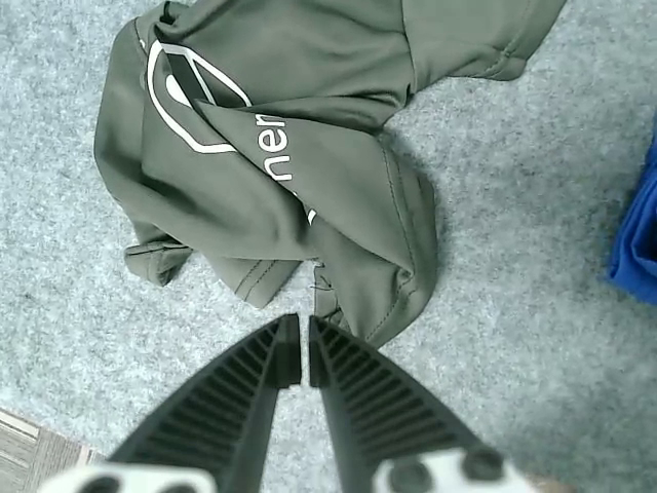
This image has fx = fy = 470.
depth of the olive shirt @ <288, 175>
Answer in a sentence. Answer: The camera is 187 millimetres from the olive shirt @ <288, 175>.
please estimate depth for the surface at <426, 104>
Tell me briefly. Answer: About 209 millimetres from the camera.
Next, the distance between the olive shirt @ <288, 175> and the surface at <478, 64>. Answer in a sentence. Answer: I get 95 millimetres.
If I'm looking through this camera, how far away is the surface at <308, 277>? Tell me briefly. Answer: 217 millimetres or so.
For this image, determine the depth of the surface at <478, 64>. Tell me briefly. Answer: Estimated at 200 millimetres.
